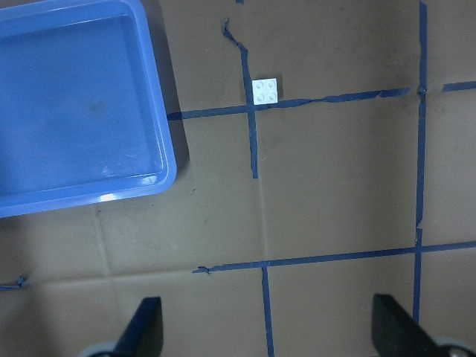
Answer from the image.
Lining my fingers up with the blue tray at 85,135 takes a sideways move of 23.4 centimetres to the left.
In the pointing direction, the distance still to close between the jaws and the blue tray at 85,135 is 34.1 centimetres.
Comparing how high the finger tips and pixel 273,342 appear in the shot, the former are higher.
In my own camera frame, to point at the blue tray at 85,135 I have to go up.
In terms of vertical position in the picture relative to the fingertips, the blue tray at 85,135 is further up.
